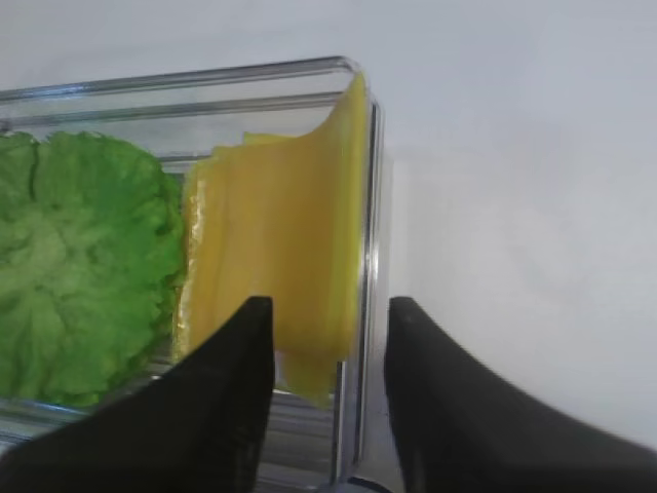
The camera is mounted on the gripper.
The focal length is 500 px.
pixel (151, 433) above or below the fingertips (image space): below
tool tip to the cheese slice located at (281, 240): 6.9 centimeters
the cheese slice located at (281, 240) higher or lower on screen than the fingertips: higher
